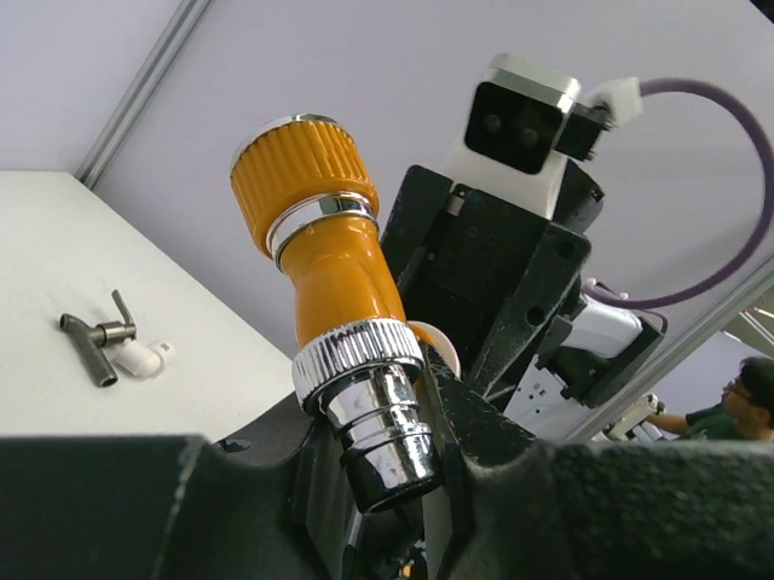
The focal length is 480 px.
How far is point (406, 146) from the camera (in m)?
0.81
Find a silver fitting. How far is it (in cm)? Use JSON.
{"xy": [356, 373], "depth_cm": 9.4}
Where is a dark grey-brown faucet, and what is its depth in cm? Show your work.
Pixel: (90, 338)
Edge pixels: (80, 353), (135, 326)
Size in the image = √((135 - 80)² + (353 - 326)²) = 61 px
True size ≈ 7.1 cm
Depth = focal length × true size / size in the image = 480 × 7.1 / 61 = 55.9 cm
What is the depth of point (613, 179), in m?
0.78
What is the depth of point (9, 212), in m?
0.65
